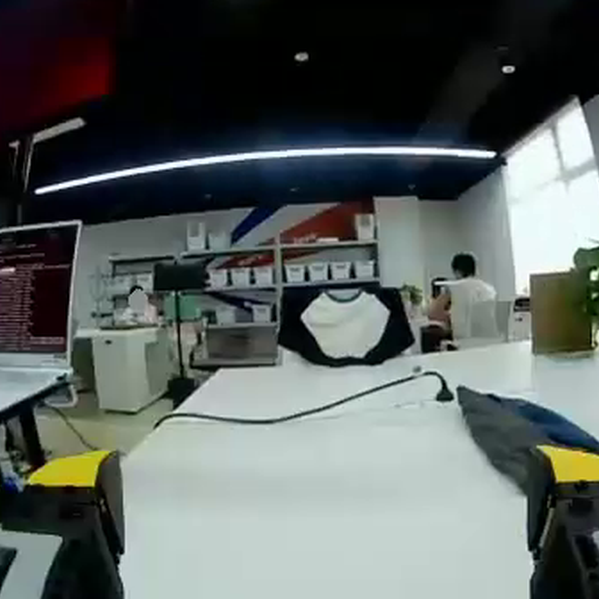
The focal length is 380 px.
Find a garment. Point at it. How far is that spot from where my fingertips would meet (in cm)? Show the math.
Where the fingertips would meet: at (321, 433), depth ~ 12.4 cm
Garment: at (361, 328), depth ~ 132.6 cm
Forward = object depth - fingertip depth = 132.6 - 12.4 = 120.2 cm
Right of the fingertips ~ 11.6 cm
Down from the fingertips ~ 9.1 cm
Total distance = sqrt(forward**2 + right**2 + down**2) = sqrt(120.2**2 + 11.6**2 + 9.1**2) = 121.1 cm
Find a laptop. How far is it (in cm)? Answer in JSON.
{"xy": [20, 293], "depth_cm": 46.3}
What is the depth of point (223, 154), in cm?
375.8
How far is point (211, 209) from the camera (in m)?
5.67
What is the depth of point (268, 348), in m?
5.08
